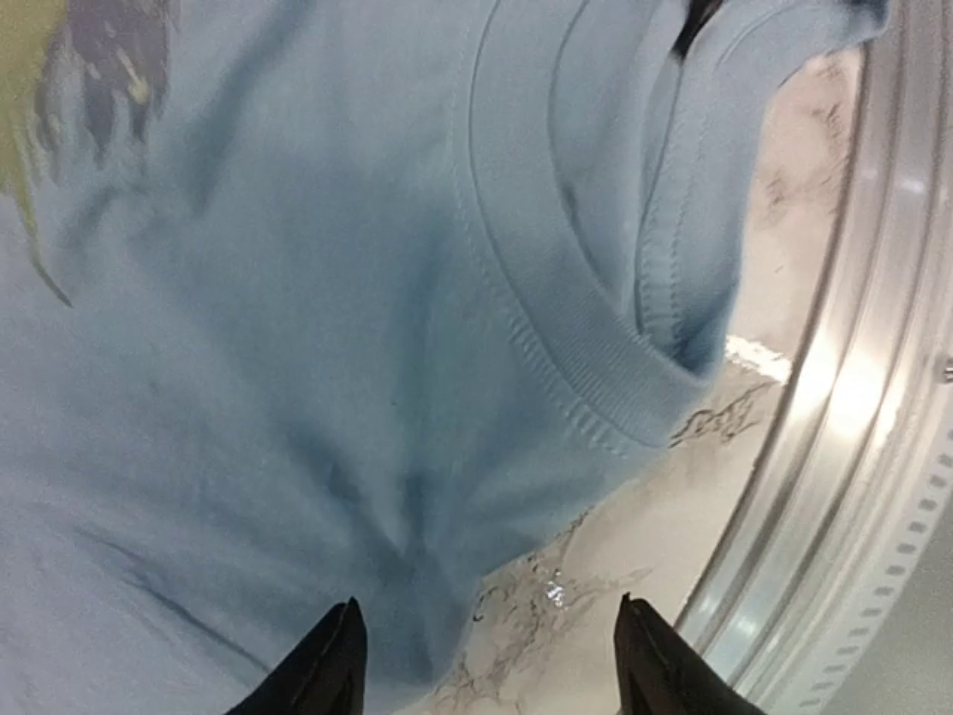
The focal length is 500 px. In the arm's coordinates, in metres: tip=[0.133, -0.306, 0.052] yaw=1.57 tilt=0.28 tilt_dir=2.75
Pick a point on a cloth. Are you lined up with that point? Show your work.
Cloth: at (368, 276)
Where the gripper would land: (475, 546)
Offset right in the image ≈ -0.023 m
Offset up in the image ≈ 0.071 m
Image right, in the arm's axes = (cos(yaw), sin(yaw)) = (cos(1.57), sin(1.57)) = (0.001, 1.000)
Image up, in the arm's axes = (-sin(yaw), cos(yaw)) = (-1.000, 0.001)
Move = offset right · image right + offset up · image up = -0.023 · (0.001, 1.000) + 0.071 · (-1.000, 0.001) = (-0.071, -0.023) m
Goal = tip + move = (0.133, -0.306) + (-0.071, -0.023) = (0.062, -0.329) m
Length of the move = √((-0.071)² + (-0.023)²) = 0.075 m
Lined up (within 0.02 m)? 0.075 ≥ 0.02, so no
